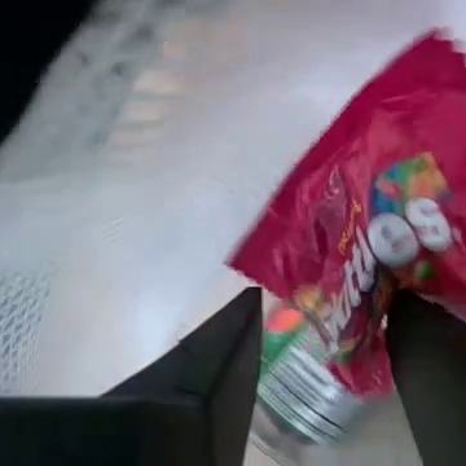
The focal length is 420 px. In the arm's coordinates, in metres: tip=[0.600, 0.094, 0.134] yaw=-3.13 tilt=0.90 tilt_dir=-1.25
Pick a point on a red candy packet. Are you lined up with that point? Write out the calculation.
Red candy packet: pixel (418, 220)
Where the gripper would land if lowered vertically: (326, 305)
Error right in the image ≈ 0.026 m
Error up in the image ≈ 0.011 m
Image right, in the arm's axes = (cos(yaw), sin(yaw)) = (cos(-3.13), sin(-3.13)) = (-1.000, -0.012)
Image up, in the arm's axes = (-sin(yaw), cos(yaw)) = (0.012, -1.000)
Move = error right * image right + error up * image up = 0.026 * (-1.000, -0.012) + 0.011 * (0.012, -1.000) = (-0.026, -0.011) m
New position = tip + move = (0.600, 0.094) + (-0.026, -0.011) = (0.574, 0.083) m
Distance to move = sqrt((-0.026)^2 + (-0.011)^2) = 0.028 m
Lined up (within 0.02 m)? 0.028 >= 0.02, so no
